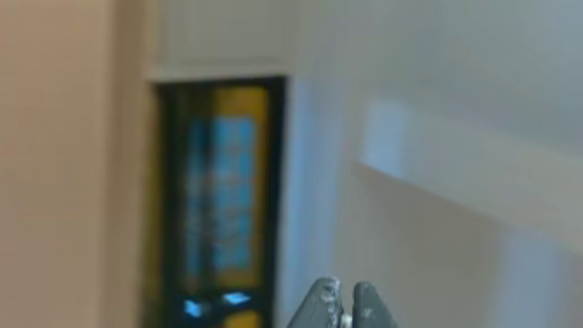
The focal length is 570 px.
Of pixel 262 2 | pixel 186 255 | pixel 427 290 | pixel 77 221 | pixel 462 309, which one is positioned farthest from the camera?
pixel 186 255

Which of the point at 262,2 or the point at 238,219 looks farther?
the point at 238,219

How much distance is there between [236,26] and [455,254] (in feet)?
3.829

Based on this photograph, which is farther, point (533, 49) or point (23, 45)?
point (533, 49)

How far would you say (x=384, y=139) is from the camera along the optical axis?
204.3 cm

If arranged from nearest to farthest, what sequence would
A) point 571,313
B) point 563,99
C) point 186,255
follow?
point 563,99
point 571,313
point 186,255

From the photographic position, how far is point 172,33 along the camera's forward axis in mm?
2058

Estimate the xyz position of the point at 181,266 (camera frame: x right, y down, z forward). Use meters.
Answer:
(-0.457, 0.427, 2.498)

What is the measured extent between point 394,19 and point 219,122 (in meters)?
0.898

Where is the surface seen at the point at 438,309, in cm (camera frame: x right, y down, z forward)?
(52.7, 51.9, 202.3)

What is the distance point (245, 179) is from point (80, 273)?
2.033 metres

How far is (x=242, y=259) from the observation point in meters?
2.681

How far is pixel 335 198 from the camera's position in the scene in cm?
237.6

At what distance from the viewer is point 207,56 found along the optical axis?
215.9 centimetres

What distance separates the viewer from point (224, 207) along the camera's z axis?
2.539 metres

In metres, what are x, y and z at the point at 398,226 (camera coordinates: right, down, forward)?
(0.400, 0.230, 2.096)

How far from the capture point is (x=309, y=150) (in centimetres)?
245.0

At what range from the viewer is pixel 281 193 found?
271.8 cm

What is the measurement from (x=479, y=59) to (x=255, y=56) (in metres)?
0.961

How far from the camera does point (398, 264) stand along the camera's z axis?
2138mm

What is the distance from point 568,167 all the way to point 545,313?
46.9cm

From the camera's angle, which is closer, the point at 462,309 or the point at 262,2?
the point at 462,309

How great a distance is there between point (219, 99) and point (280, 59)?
302mm
